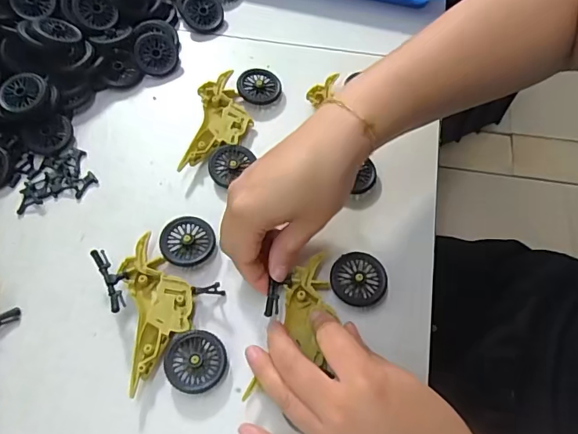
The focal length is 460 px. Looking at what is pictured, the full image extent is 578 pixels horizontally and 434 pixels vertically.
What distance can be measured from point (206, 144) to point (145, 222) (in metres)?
0.078

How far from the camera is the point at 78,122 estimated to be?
1.260ft

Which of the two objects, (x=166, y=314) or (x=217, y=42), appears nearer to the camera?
(x=166, y=314)

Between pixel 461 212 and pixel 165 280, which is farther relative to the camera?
pixel 461 212

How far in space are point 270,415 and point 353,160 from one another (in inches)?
6.39

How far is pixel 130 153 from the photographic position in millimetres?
377

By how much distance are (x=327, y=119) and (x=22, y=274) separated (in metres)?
0.238

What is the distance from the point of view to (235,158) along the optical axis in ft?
1.192

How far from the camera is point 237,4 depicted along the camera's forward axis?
0.461 m

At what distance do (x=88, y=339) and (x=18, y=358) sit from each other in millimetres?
44

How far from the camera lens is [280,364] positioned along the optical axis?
26.3 centimetres

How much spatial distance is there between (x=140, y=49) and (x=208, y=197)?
6.31 inches

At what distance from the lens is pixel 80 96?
388 millimetres

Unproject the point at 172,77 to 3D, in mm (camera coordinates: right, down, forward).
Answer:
(-105, -126, 413)

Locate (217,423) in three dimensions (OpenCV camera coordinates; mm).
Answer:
(-44, 127, 281)

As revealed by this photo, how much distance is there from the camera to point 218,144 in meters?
0.370

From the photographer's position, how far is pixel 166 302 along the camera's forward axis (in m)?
0.307

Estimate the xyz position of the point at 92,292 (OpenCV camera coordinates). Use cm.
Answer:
(-13.7, 5.3, 32.1)

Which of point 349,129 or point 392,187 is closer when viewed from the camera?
point 349,129

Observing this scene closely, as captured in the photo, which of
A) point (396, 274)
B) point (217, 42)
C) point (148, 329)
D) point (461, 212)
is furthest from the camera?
point (461, 212)

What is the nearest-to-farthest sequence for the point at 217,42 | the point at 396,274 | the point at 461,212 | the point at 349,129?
the point at 349,129
the point at 396,274
the point at 217,42
the point at 461,212

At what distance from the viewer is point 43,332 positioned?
30.7 cm

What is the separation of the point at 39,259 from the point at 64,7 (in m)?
0.221
